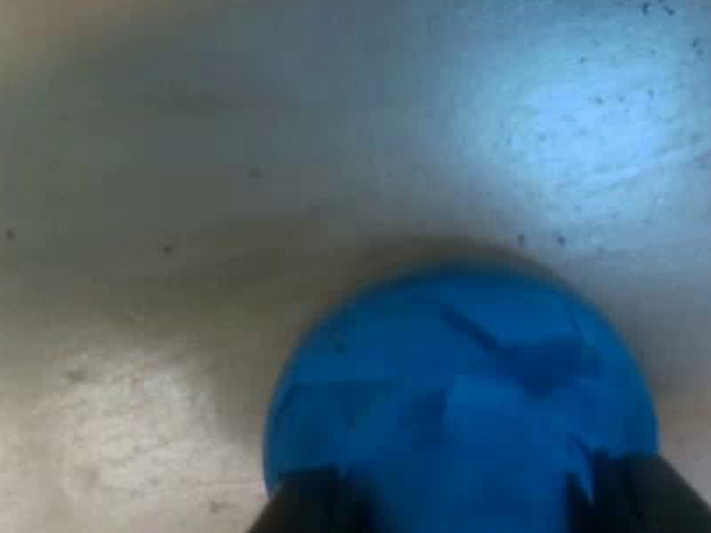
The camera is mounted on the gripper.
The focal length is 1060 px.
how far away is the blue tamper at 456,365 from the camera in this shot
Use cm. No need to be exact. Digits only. 12
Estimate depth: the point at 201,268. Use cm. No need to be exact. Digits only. 14
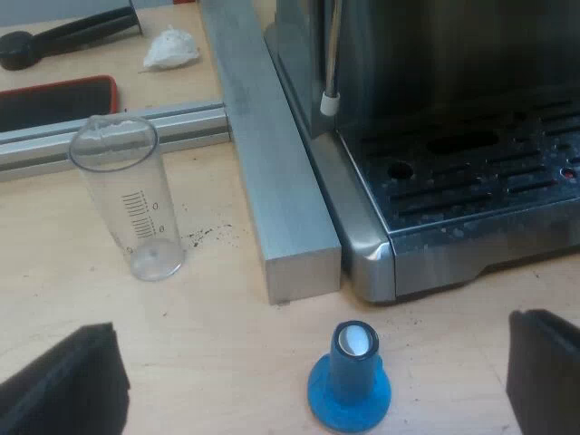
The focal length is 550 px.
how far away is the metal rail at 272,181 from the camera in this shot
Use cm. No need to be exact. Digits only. 39
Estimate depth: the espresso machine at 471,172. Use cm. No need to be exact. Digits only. 39
